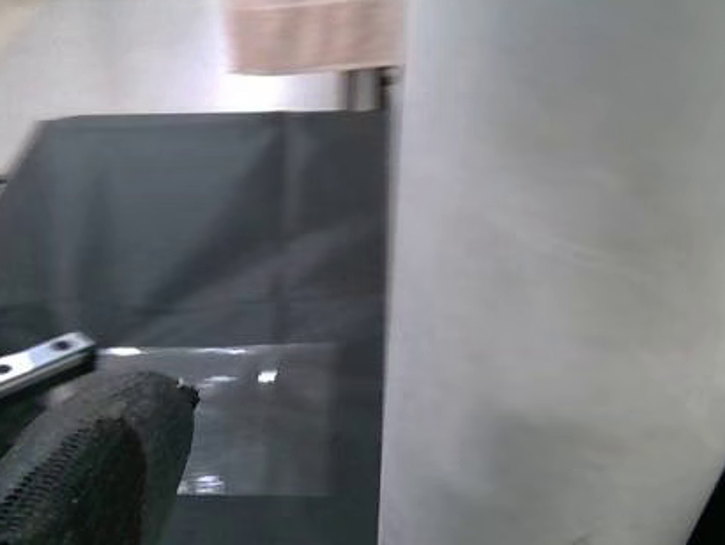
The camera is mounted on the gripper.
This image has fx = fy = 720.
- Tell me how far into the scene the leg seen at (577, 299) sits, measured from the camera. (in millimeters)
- 53 millimeters
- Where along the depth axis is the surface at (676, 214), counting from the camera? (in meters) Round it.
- 0.05 meters
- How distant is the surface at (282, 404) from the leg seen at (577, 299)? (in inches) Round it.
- 9 inches
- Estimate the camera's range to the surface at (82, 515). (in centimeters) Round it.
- 6 centimeters
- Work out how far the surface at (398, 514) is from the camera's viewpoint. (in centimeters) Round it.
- 7 centimeters
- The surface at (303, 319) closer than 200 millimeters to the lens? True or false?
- false
